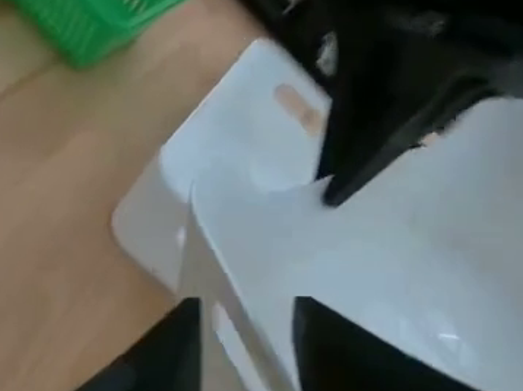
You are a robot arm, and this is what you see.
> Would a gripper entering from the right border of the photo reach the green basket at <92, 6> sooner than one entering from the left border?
No.
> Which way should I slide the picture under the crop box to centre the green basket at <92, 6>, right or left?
Right.
